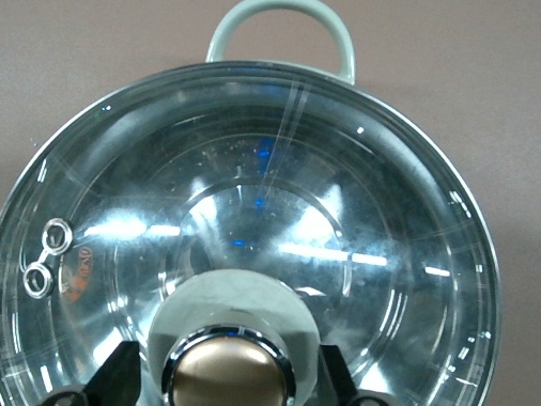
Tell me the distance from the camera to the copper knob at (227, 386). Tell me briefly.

The copper knob at (227, 386) sits about 12.9cm away.

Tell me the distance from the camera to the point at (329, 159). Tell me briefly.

The point at (329, 159) sits about 21.4cm away.

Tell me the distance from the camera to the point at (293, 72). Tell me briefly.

The point at (293, 72) sits about 18.1cm away.

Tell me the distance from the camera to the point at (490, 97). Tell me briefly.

The point at (490, 97) sits about 31.8cm away.

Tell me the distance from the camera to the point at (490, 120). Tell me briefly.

The point at (490, 120) sits about 31.9cm away.

